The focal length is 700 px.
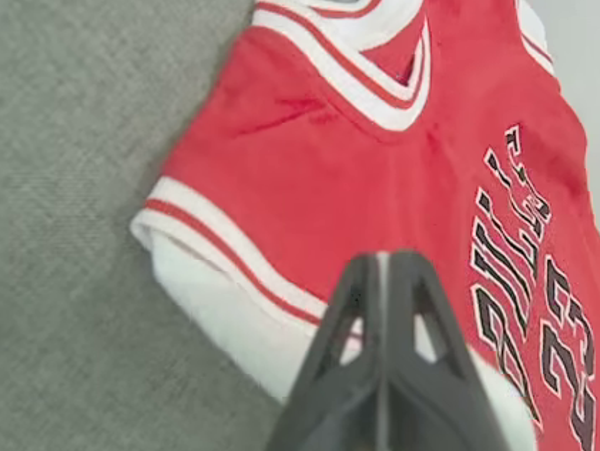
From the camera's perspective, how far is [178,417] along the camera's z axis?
18.8 centimetres

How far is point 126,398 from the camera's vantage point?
0.584 ft

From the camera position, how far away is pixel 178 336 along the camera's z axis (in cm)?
19.5

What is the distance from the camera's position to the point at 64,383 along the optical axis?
0.549 ft

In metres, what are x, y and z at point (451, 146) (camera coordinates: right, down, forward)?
(0.067, -0.035, 0.300)

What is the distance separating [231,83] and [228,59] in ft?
0.036

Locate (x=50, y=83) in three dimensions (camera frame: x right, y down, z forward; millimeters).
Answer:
(-63, -36, 184)

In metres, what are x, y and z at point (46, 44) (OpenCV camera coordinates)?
(-0.064, -0.046, 0.187)

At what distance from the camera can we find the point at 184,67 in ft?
0.734

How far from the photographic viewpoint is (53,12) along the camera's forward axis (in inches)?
7.53

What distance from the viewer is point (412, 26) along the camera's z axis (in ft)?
0.958

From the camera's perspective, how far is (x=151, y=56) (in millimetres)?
214

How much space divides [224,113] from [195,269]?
54 millimetres

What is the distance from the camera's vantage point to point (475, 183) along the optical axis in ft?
1.013
